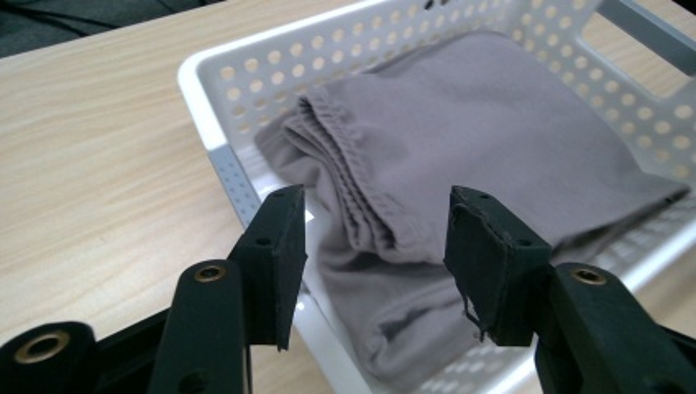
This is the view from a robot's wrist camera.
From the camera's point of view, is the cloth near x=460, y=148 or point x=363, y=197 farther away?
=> cloth near x=460, y=148
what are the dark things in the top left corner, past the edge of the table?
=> they look like black cables.
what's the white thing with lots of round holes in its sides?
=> it's a plastic basket.
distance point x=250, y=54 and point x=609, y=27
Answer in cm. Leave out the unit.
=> 37.7
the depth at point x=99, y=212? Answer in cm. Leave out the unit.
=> 23.5
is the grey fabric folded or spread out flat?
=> it's folded up.
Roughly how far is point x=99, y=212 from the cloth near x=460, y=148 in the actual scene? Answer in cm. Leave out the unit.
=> 24.6
